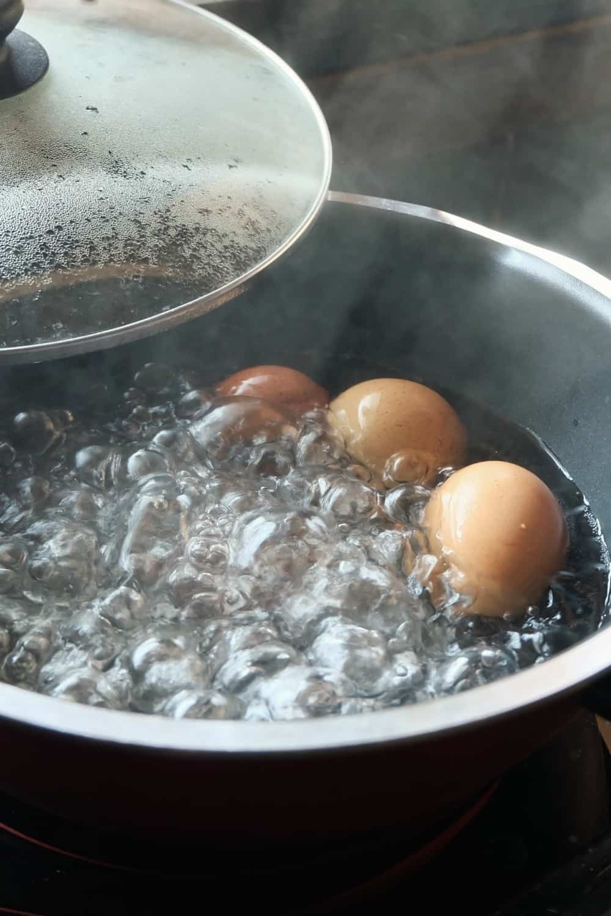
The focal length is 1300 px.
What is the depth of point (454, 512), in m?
0.416
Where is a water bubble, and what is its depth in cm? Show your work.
Location: (239, 425)
Edge pixels: (190, 432), (289, 418)
Size in the image = sqrt((289 - 190)**2 + (432 - 418)**2) = 100 px
Real size ~ 3.5 cm
Depth = focal length * real size / size in the image = 1300 * 3.5 / 100 = 45.5 cm
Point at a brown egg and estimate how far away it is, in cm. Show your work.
Location: (495, 536)
Edge pixels: (475, 465), (517, 611)
Size in the image = sqrt((517 - 475)**2 + (611 - 465)**2) = 152 px
Real size ~ 4.8 cm
Depth = focal length * real size / size in the image = 1300 * 4.8 / 152 = 41.1 cm
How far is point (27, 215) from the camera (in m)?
0.364
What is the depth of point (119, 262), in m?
0.368
